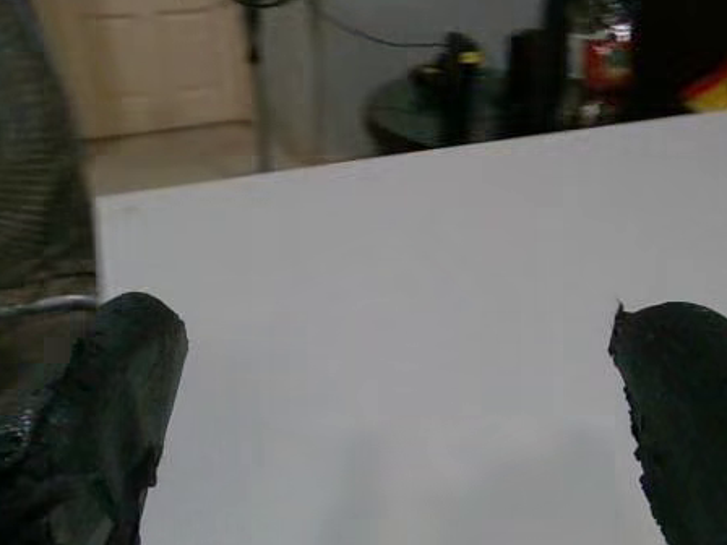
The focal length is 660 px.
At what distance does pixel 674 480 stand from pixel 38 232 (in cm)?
76.3

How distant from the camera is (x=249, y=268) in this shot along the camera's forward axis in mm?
404

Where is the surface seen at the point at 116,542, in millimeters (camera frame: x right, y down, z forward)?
(-27, 30, 72)

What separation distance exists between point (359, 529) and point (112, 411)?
18.6cm

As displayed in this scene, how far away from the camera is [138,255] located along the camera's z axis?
419 mm

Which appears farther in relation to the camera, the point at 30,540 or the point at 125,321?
the point at 125,321

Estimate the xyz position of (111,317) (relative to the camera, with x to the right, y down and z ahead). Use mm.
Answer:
(-33, 6, 87)

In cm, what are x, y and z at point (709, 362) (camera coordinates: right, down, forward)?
(4.0, 1.0, 7.7)

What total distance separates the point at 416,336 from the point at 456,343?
2.1cm

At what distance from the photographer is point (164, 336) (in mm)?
92

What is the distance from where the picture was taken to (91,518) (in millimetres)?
67

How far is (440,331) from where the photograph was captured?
345 millimetres

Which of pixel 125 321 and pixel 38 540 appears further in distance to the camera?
pixel 125 321

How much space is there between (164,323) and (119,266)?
0.337 metres

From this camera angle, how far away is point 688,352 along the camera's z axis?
8.1 cm

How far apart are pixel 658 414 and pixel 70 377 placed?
0.073 metres

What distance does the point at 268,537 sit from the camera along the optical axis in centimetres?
23.8

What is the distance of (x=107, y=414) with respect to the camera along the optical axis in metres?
0.072

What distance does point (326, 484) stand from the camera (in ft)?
0.847

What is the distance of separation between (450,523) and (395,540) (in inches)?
0.85
